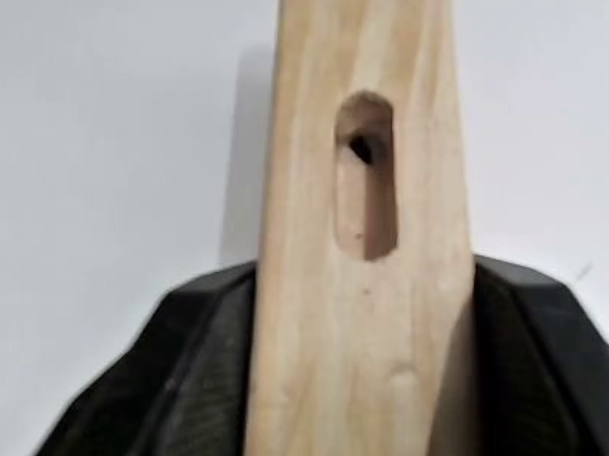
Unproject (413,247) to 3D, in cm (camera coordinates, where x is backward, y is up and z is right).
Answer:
(-8.1, -0.4, 2.0)

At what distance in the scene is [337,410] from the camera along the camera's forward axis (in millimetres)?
71

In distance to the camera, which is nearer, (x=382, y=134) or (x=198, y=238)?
(x=382, y=134)

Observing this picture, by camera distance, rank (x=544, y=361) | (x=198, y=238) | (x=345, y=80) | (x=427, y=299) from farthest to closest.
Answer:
1. (x=198, y=238)
2. (x=345, y=80)
3. (x=427, y=299)
4. (x=544, y=361)

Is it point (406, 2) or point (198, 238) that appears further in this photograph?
point (198, 238)

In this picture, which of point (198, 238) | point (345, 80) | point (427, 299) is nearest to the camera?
point (427, 299)

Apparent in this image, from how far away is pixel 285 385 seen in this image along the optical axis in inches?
2.87

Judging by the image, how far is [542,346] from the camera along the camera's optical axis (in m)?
0.056

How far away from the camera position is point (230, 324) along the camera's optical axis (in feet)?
0.241

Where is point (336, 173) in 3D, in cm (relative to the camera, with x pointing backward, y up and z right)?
(-9.2, 1.1, 0.7)

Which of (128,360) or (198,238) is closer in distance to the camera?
(128,360)

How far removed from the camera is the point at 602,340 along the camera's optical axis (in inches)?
2.20

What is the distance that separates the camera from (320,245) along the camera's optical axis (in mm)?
82

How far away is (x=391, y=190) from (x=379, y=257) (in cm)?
1.4

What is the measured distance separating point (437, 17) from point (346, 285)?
0.066 metres

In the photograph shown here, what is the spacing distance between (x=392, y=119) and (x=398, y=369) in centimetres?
5.1

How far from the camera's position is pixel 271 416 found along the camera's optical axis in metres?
0.071

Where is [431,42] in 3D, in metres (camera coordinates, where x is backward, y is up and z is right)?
(-0.100, 0.041, 0.028)

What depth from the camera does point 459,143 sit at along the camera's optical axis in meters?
0.091

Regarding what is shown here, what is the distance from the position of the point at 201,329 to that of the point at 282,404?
0.062ft

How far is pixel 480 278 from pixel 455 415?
2.4 centimetres

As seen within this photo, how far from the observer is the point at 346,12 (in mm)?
104

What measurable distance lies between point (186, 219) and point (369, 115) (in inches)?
3.18
